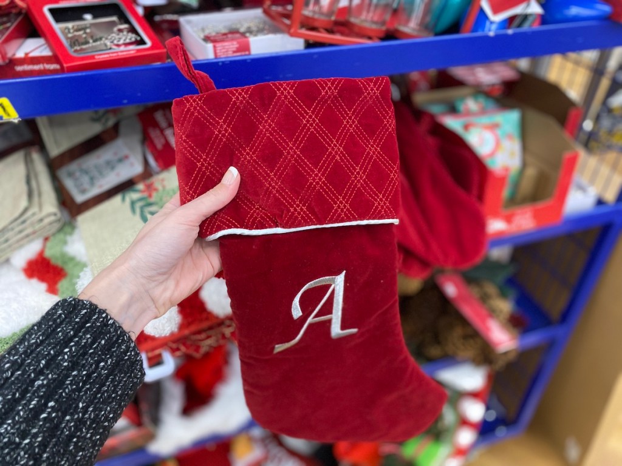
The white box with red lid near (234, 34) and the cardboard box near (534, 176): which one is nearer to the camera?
The white box with red lid is closer.
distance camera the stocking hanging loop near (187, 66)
70.8 cm, roughly.
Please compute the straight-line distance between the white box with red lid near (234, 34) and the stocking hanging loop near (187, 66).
My estimate is 14.7 cm.
